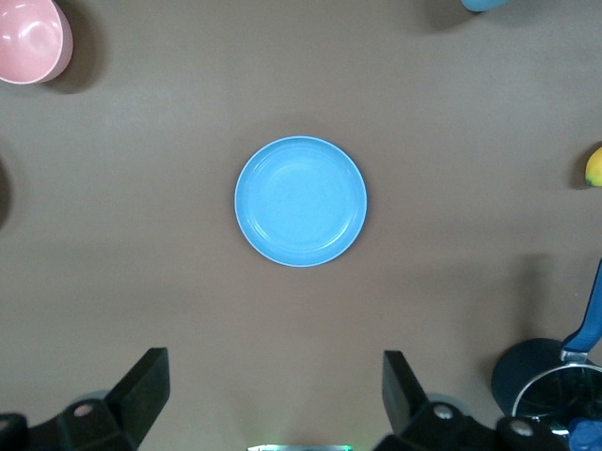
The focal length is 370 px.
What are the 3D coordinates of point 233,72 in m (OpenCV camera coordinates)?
(-0.104, -0.230, 0.539)

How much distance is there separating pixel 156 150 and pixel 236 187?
5.59 inches

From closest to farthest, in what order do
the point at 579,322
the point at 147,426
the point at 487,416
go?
the point at 147,426 < the point at 579,322 < the point at 487,416

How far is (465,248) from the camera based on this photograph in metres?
0.58

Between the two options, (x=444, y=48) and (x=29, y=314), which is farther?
(x=29, y=314)

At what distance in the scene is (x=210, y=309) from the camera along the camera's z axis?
0.62 meters

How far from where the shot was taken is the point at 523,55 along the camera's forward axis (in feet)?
1.70

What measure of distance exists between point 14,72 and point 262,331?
1.798 ft

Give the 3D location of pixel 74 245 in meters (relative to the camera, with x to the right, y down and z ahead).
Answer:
(-0.385, 0.032, 0.608)

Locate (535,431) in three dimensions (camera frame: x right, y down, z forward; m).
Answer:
(0.060, 0.053, 0.093)

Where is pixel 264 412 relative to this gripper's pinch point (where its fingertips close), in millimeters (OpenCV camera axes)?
(-60, 281, 499)

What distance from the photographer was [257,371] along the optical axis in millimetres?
644

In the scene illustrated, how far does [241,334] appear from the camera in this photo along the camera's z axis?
63.0cm

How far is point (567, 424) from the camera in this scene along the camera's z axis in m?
0.54

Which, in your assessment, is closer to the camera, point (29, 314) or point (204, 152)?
point (204, 152)

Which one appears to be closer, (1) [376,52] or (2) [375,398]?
(1) [376,52]

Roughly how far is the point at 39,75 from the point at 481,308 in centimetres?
78.1

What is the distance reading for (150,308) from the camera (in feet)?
2.06

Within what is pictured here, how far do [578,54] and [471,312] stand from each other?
41.3 cm

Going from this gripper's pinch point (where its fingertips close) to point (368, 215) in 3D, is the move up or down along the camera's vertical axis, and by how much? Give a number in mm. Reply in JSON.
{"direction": "up", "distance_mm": 78}

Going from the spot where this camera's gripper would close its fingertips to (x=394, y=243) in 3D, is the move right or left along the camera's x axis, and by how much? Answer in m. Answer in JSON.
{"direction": "right", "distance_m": 0.157}

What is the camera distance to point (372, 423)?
65.8 cm

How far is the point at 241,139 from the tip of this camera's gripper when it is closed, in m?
0.45

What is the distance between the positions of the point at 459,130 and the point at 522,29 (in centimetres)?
15.8

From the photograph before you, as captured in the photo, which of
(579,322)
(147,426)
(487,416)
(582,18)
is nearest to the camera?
(147,426)

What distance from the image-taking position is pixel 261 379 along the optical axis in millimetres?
647

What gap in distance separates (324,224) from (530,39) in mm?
396
